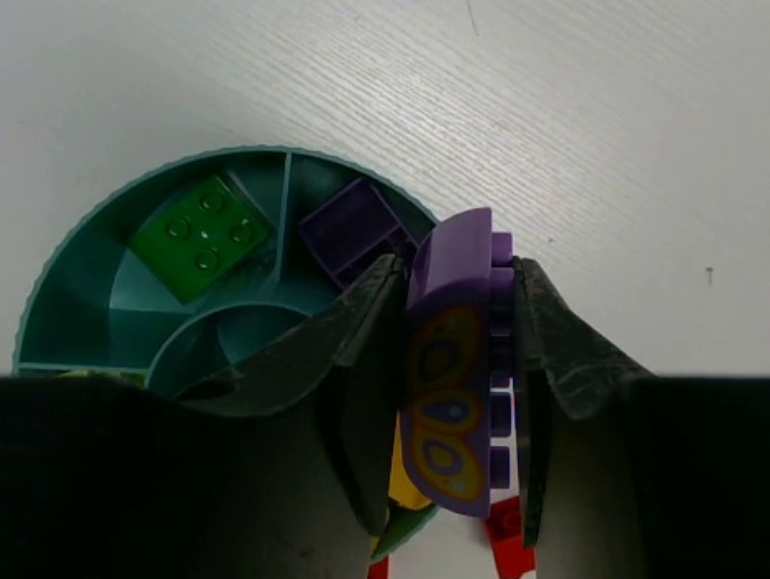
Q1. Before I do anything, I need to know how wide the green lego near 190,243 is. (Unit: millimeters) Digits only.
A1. 31

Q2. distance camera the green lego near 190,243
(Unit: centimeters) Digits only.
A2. 24.3

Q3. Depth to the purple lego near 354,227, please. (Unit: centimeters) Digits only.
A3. 22.8

